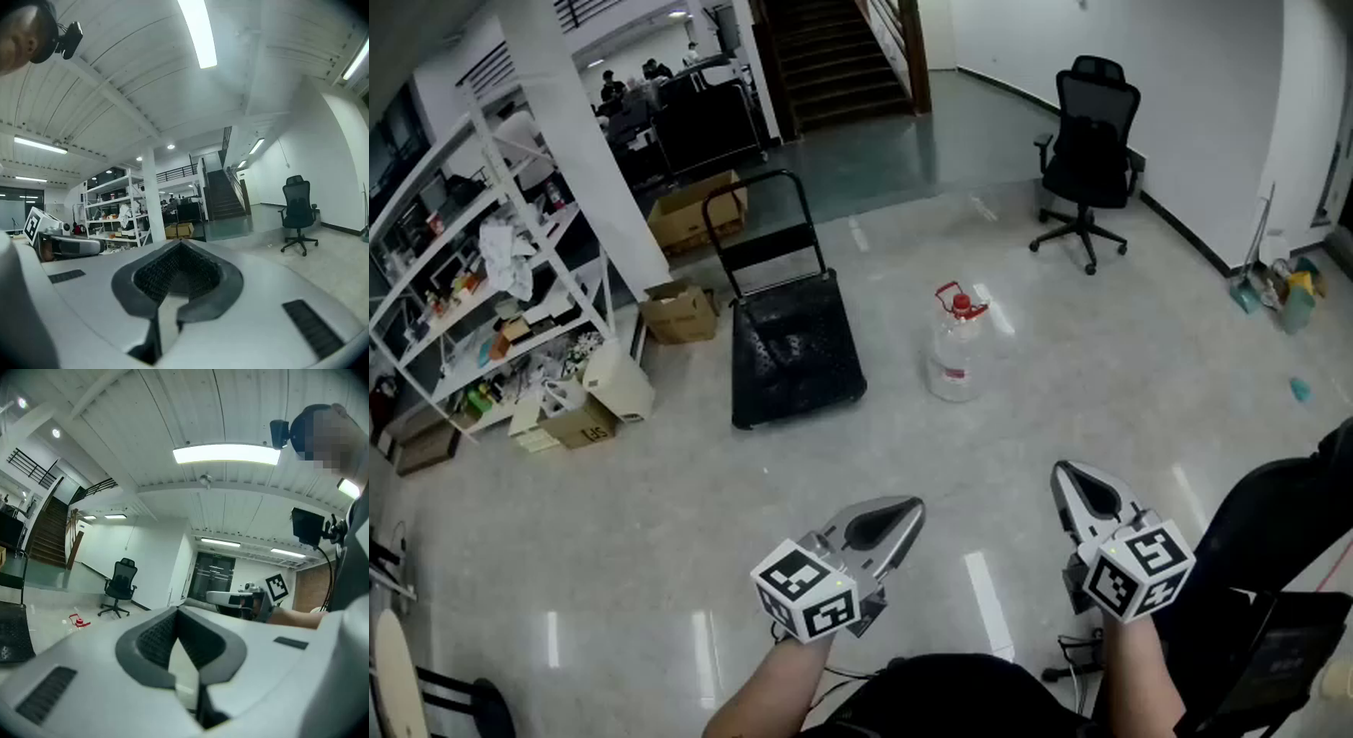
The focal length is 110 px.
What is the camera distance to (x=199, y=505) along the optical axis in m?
2.501

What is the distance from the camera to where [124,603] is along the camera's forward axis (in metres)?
2.550

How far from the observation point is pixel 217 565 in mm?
5089

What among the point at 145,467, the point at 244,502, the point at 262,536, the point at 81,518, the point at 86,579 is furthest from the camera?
the point at 81,518

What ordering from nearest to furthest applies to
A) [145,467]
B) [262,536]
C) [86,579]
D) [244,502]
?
[145,467]
[244,502]
[86,579]
[262,536]

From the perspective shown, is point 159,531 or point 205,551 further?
point 205,551

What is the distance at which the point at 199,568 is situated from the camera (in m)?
5.268

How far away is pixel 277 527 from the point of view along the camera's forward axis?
2342 mm

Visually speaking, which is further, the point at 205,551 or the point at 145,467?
the point at 205,551

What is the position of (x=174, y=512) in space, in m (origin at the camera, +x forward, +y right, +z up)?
(3.053, -0.298, 1.193)

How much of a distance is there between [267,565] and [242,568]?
123.5 centimetres

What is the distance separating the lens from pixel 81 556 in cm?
404.4

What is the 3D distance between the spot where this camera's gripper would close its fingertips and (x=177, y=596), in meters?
3.710

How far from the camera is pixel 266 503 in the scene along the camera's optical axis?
1.779 metres

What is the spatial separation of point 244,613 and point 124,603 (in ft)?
10.307

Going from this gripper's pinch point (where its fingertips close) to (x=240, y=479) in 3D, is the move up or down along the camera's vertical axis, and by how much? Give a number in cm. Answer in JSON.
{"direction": "up", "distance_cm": 128.4}

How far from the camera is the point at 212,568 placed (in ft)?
16.761

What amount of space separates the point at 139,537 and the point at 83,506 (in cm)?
312.0

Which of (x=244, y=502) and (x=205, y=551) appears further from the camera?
(x=205, y=551)

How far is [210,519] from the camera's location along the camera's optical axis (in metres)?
2.979

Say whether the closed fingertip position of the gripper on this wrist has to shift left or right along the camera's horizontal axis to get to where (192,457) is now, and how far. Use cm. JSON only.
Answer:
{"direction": "right", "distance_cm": 11.1}

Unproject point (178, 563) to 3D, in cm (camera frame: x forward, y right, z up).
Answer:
(308.3, -17.4, -29.9)

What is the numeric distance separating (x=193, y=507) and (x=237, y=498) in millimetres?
1067

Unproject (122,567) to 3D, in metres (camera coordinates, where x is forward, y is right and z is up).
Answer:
(2.183, -1.375, -0.315)

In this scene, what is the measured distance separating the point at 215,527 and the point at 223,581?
270.4 cm

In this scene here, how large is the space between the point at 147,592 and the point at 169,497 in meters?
2.547

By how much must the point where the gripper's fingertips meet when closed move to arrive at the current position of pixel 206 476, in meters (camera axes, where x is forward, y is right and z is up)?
(1.185, 0.320, 1.098)
